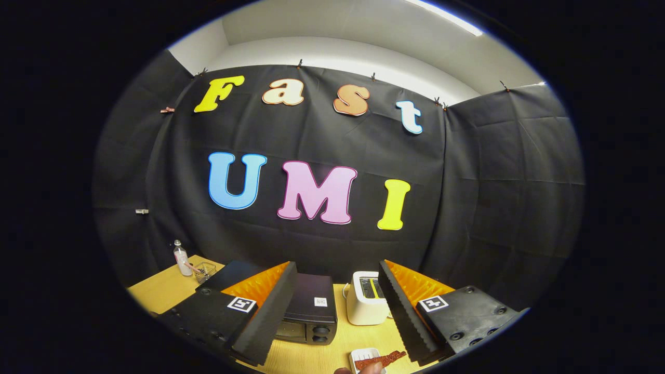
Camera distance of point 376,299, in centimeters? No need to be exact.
Looks like 38 cm.
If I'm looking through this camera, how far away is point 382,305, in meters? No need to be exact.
Estimated at 0.36 m.
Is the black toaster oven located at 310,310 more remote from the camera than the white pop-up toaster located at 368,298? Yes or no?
no
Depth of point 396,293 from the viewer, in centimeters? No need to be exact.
Close to 9 cm.
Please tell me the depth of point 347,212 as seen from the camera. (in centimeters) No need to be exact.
82 cm or so.
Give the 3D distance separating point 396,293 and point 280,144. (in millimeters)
~848 mm
